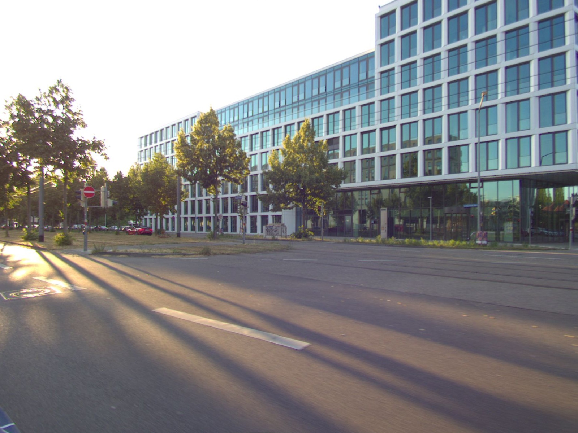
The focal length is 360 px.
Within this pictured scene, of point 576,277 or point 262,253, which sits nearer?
point 576,277

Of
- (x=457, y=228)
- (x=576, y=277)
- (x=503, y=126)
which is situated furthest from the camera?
(x=457, y=228)

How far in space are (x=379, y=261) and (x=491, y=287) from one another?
5.12 meters

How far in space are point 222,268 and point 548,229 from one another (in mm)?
41627

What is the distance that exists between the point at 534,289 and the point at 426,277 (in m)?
2.20

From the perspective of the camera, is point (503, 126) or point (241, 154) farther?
point (503, 126)

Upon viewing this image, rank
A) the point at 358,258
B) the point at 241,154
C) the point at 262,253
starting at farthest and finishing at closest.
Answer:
1. the point at 241,154
2. the point at 262,253
3. the point at 358,258

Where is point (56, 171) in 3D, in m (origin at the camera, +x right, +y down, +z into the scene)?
(-14.28, -2.69, 21.15)

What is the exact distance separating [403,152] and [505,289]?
123 feet

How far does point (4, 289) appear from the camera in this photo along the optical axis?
7754 mm

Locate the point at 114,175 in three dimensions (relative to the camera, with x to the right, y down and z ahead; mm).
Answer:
(-20927, -4814, 41806)

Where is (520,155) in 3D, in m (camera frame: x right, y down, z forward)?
(21.83, -5.65, 35.72)

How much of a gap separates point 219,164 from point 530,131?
28674 mm

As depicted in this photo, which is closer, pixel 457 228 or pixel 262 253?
pixel 262 253

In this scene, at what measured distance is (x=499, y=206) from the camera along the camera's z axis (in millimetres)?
38430

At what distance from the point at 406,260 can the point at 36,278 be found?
1199 centimetres

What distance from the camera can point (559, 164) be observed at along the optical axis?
1316 inches

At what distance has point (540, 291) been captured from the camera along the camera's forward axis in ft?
24.2

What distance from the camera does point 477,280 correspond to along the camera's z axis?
8.56 metres

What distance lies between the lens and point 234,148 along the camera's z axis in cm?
2877

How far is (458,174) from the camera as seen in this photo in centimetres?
3891

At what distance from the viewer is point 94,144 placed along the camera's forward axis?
68.2 ft

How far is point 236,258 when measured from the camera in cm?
1404
